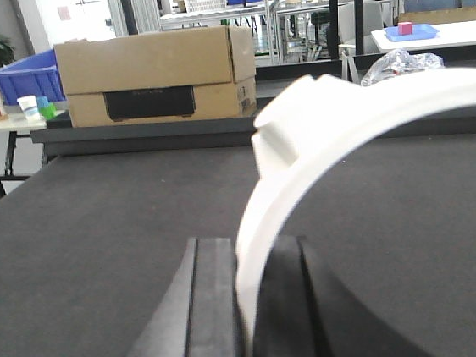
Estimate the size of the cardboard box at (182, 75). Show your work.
Actual size ≈ 49.9 cm
Edges: (62, 86), (255, 69)
Size in the image = sqrt((255 - 62)^2 + (86 - 69)^2) = 194 px
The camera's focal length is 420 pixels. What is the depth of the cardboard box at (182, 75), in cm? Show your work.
Depth = focal length * actual size / size in the image = 420 * 49.9 / 194 = 108.0 cm
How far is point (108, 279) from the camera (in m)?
0.639
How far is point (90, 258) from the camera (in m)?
0.695
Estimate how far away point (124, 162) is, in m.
1.047
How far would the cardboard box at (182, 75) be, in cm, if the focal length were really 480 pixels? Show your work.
Depth = focal length * actual size / size in the image = 480 * 49.9 / 194 = 123.5 cm
